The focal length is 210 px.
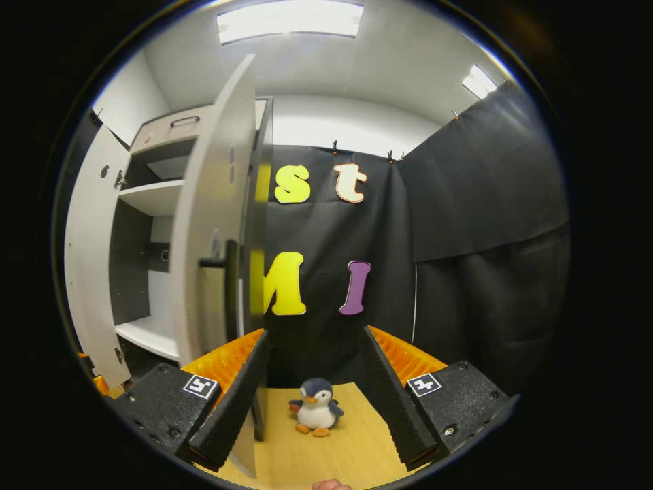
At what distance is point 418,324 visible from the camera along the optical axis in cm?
86.9

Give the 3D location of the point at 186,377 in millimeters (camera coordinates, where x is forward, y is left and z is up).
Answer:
(56, 64, -68)

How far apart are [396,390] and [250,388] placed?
7.9 cm

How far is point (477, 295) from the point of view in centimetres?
60.2

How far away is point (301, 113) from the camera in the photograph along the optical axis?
1.023 meters

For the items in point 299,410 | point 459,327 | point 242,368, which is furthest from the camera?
point 459,327

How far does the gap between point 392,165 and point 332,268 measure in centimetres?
74.5

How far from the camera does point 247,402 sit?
70 mm

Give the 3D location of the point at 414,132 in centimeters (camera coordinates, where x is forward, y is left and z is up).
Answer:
(116.6, -67.1, 96.3)

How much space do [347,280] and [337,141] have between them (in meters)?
0.843

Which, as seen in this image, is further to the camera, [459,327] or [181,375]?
[459,327]

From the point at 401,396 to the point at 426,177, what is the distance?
1.055m

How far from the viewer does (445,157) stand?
29.47 inches

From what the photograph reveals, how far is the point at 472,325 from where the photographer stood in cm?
59.2

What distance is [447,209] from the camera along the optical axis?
77.6 centimetres

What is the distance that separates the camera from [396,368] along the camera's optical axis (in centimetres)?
8.7

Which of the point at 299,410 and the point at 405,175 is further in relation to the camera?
the point at 405,175
